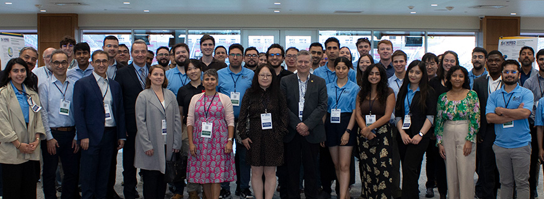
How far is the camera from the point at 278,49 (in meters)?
5.29

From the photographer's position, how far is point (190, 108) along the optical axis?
4321mm

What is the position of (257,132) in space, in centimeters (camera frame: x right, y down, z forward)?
(-12, 29, 432)

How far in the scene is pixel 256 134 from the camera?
4.32 m

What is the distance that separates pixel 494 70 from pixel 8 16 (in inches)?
512

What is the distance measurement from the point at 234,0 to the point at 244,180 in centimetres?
592

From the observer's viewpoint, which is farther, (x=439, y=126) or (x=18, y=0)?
(x=18, y=0)

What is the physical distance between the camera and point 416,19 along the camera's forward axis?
43.5 feet

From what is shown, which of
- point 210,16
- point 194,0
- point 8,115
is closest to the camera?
point 8,115

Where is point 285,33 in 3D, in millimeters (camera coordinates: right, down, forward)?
(379, -1798, 13406)

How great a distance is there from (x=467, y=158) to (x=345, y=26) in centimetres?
946

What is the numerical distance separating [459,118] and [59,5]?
1001 centimetres

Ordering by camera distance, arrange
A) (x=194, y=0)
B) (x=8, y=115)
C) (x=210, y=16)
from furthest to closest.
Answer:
(x=210, y=16)
(x=194, y=0)
(x=8, y=115)

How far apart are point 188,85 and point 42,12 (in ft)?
32.3

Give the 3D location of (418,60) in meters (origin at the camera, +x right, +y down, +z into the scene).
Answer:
(1.29, -0.34, 4.28)

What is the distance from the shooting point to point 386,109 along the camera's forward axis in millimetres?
4240

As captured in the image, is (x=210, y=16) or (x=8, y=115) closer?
(x=8, y=115)

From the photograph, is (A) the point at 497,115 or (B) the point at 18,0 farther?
(B) the point at 18,0

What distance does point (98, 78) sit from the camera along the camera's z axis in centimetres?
432

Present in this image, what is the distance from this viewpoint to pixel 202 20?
13.3 meters

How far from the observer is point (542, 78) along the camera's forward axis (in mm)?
4730

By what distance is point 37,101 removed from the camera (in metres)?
3.99

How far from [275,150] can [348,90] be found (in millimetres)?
870
